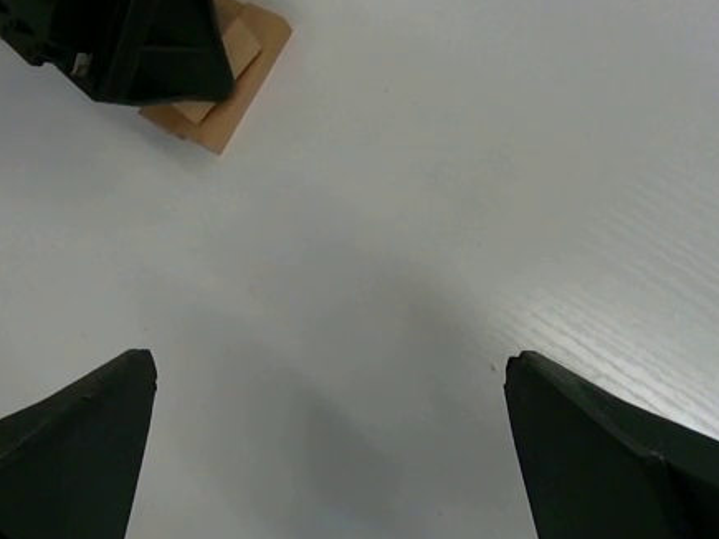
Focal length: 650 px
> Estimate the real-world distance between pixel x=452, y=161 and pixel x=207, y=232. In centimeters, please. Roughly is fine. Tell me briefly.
The Euclidean distance from pixel x=452, y=161 to pixel x=207, y=232 measures 12 centimeters.
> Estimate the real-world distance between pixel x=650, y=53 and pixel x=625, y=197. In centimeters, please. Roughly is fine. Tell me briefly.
The Euclidean distance from pixel x=650, y=53 to pixel x=625, y=197 measures 6 centimeters.
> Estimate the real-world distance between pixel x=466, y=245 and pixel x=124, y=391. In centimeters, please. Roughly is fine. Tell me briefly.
The Euclidean distance from pixel x=466, y=245 to pixel x=124, y=391 measures 19 centimeters.
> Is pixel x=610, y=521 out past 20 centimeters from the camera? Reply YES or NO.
NO
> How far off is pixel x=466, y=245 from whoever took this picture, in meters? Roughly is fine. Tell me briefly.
Along the camera's viewing axis, pixel x=466, y=245 is 0.29 meters out.
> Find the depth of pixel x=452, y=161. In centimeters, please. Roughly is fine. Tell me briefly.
In this image, the depth of pixel x=452, y=161 is roughly 30 centimeters.
